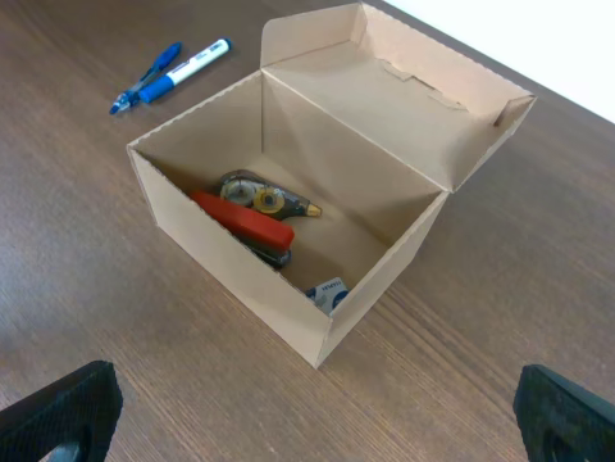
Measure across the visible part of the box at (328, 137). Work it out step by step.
Real size ≈ 29.3 cm
Edge pixels: (209, 271), (421, 33)
Size in the image = √((421 - 209)² + (271 - 33)²) = 319 px
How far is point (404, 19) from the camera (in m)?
0.61
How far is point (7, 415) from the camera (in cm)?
6.6
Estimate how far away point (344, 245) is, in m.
0.38
